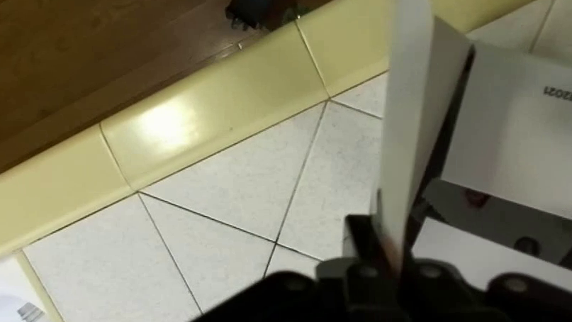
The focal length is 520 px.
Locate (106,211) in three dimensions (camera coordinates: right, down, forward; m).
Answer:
(-0.134, 0.038, 0.384)

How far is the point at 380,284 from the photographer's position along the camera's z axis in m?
0.122

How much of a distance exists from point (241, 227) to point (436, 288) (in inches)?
10.40

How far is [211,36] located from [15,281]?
0.926 metres

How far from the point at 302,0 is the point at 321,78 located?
0.921 metres

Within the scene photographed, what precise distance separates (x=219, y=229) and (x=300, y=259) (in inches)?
2.50

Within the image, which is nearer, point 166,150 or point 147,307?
point 166,150

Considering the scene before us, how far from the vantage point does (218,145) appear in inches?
14.29

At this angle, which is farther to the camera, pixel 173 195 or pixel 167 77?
pixel 167 77

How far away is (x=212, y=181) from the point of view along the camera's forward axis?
0.371 m

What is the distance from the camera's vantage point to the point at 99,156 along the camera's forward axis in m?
0.370

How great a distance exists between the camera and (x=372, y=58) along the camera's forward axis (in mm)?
342

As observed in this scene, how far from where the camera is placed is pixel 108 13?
127.1 centimetres

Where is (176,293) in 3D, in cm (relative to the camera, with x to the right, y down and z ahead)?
(-8.4, 10.2, 38.9)

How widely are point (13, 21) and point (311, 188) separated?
1.226 meters

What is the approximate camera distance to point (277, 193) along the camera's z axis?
368mm

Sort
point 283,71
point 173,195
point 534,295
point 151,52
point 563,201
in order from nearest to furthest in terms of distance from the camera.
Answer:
point 534,295 < point 563,201 < point 283,71 < point 173,195 < point 151,52

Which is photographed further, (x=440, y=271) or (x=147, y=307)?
(x=147, y=307)

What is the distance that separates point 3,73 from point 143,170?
3.826 ft

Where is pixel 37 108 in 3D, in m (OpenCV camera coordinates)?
(-0.641, -0.135, 1.333)

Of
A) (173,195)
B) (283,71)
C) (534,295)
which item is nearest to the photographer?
(534,295)

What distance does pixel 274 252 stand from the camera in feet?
1.232

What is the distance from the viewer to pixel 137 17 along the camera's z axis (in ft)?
4.147
